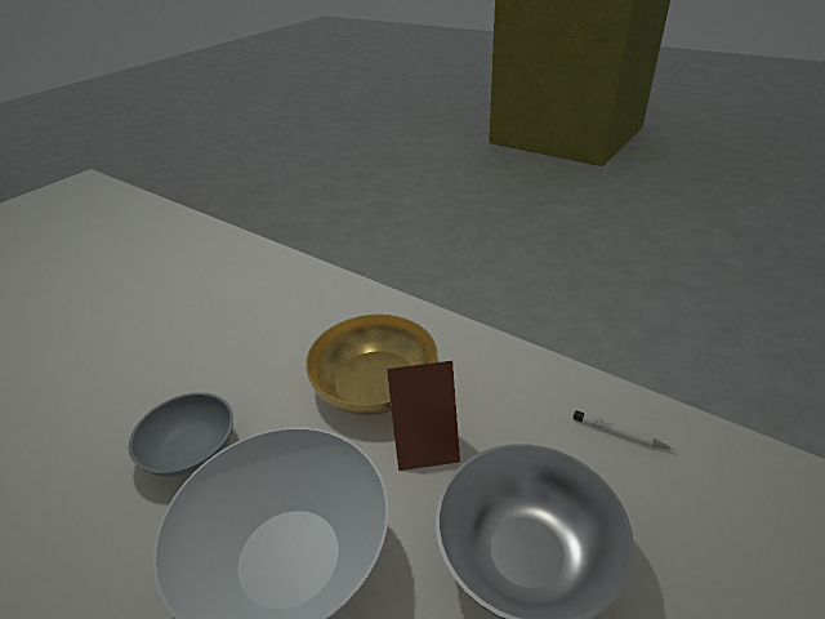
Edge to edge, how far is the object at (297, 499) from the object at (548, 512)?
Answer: approx. 0.04m
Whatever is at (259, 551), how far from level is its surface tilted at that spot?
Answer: approx. 0 degrees
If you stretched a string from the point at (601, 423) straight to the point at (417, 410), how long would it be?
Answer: approx. 0.18m
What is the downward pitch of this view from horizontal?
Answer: approx. 38 degrees
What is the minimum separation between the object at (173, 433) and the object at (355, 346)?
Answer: approx. 0.08m
